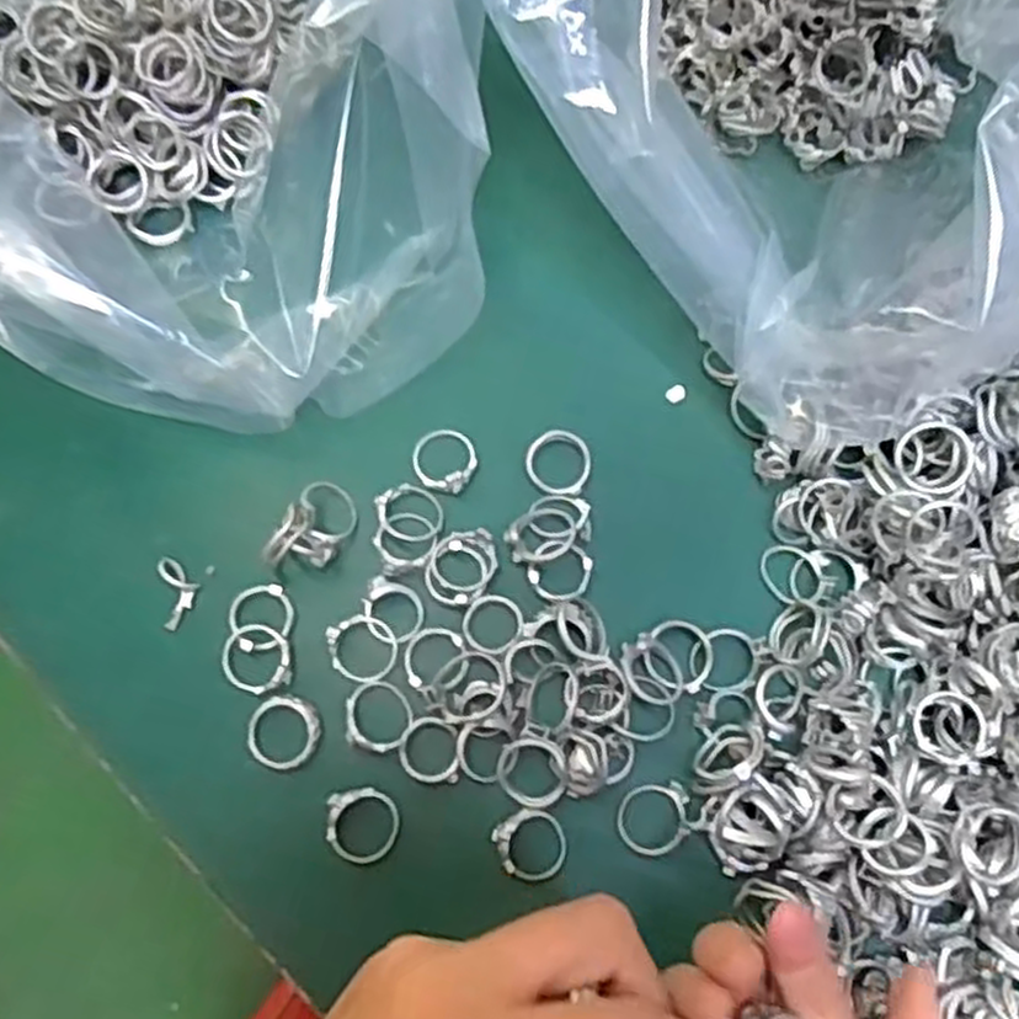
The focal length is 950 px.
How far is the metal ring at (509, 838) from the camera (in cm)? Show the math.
Edge pixels: (491, 842), (567, 842)
Actual size ≈ 2.3 cm
Apparent size = 567 - 491 = 76 px
Distance = focal length · actual size / apparent size = 950 · 2.3 / 76 = 28.8 cm
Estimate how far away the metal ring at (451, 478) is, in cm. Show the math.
Edge pixels: (411, 462), (478, 462)
Actual size ≈ 2.3 cm
Apparent size = 478 - 411 = 67 px
Distance = focal length · actual size / apparent size = 950 · 2.3 / 67 = 32.6 cm
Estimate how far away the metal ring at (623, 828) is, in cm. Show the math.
Edge pixels: (615, 821), (690, 821)
Actual size ≈ 2.3 cm
Apparent size = 690 - 615 = 75 px
Distance = focal length · actual size / apparent size = 950 · 2.3 / 75 = 29.1 cm
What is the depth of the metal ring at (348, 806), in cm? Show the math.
Edge pixels: (362, 787), (362, 867)
Actual size ≈ 2.4 cm
Apparent size = 867 - 787 = 80 px
Distance = focal length · actual size / apparent size = 950 · 2.4 / 80 = 28.5 cm
